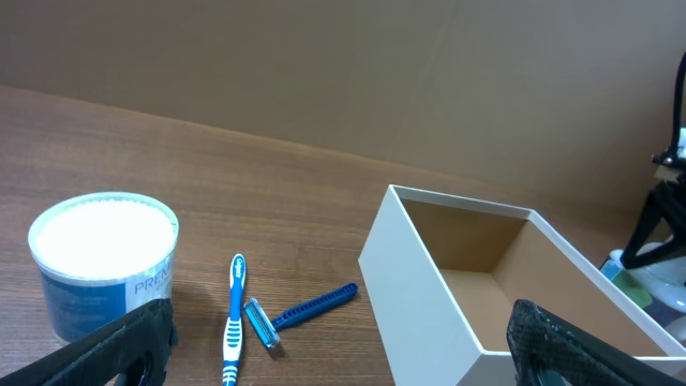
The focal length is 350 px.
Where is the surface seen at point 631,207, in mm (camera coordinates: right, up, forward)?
(712, -33, 854)

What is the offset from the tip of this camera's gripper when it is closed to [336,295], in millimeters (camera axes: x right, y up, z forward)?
(-8, -61, 231)

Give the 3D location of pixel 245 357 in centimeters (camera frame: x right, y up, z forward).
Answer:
(-7.4, -12.2, 25.8)

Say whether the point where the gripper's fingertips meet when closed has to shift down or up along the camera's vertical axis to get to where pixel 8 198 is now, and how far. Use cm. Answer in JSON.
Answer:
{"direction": "up", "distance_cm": 2.9}

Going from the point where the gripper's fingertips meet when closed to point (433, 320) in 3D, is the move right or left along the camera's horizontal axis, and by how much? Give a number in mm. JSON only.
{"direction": "right", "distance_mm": 62}

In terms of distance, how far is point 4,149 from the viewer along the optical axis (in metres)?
0.379

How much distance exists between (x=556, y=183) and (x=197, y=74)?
29.76 inches

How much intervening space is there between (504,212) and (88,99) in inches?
23.91

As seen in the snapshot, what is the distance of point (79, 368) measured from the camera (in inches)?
2.48

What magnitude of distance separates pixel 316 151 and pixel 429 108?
8.50 inches

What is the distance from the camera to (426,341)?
0.802 feet

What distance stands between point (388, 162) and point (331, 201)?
21.5cm

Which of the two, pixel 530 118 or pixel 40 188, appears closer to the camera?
pixel 40 188

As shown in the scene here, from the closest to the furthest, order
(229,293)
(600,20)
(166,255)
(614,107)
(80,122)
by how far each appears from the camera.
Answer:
1. (166,255)
2. (229,293)
3. (80,122)
4. (600,20)
5. (614,107)

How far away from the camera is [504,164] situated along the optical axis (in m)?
0.720

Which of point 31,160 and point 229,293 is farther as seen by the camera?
point 31,160

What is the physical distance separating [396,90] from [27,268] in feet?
1.719

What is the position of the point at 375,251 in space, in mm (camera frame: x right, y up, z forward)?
(31, -57, 350)

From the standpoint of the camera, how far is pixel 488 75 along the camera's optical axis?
607 mm

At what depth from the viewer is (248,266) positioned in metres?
0.336

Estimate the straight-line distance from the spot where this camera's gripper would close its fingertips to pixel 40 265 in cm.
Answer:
19.3

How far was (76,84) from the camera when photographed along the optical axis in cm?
51.0

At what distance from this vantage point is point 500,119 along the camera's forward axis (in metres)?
0.659

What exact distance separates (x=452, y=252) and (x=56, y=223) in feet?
1.200

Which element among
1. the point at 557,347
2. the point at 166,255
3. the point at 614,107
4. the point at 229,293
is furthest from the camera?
the point at 614,107

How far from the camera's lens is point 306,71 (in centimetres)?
55.4

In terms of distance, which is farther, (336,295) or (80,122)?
(80,122)
